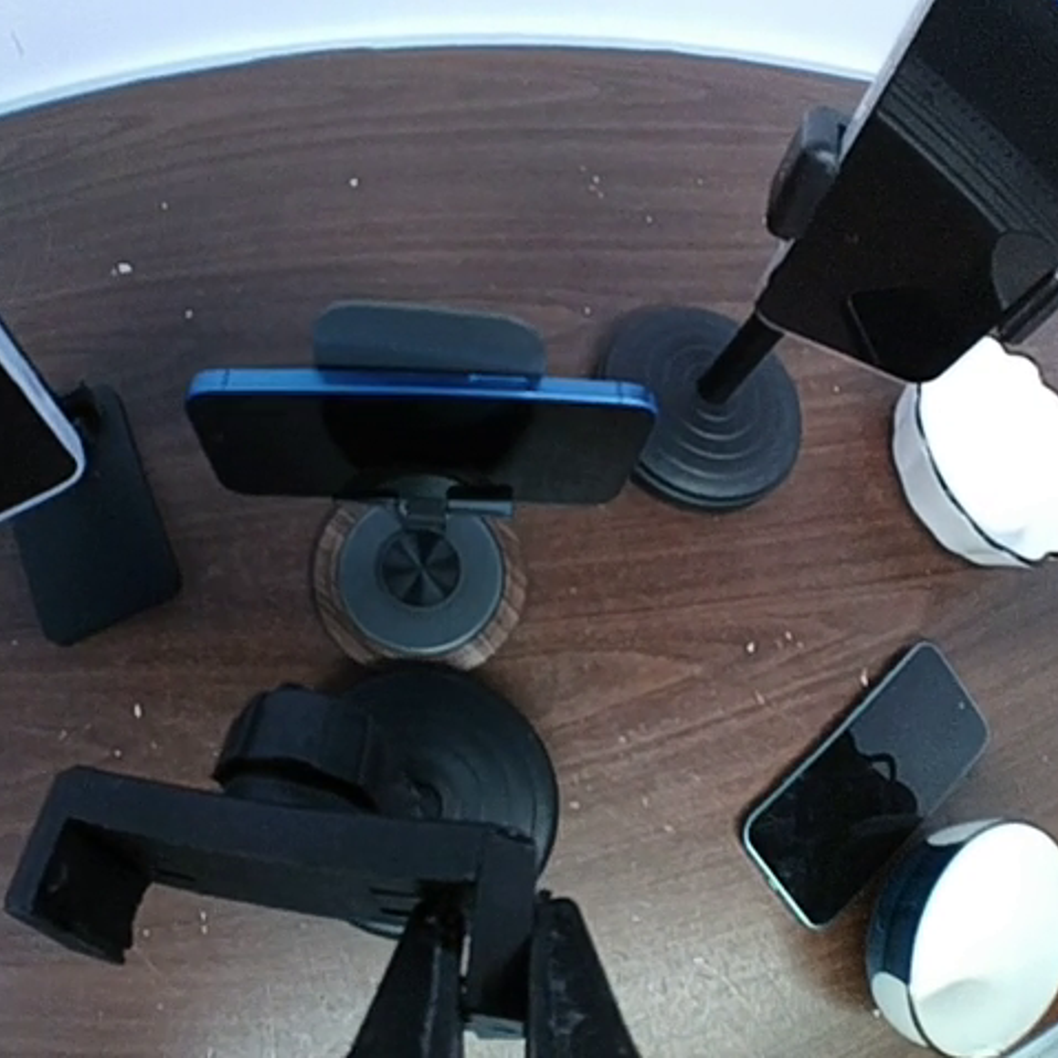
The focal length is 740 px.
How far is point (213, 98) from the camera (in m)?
0.40
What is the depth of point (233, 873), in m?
0.09
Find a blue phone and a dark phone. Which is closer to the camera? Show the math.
Blue phone: at (314, 434), depth ≈ 22.8 cm
Dark phone: at (1017, 124), depth ≈ 12.1 cm
Depths: 12.1 < 22.8
Answer: dark phone
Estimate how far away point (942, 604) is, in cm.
35.5
